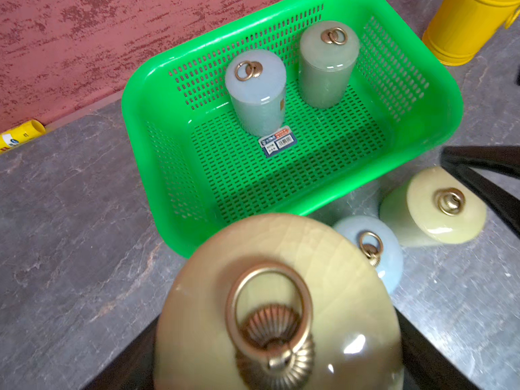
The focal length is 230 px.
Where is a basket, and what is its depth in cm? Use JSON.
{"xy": [211, 180], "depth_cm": 34.8}
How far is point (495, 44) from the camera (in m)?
0.407
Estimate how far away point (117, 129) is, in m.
0.383
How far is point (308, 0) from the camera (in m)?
0.324
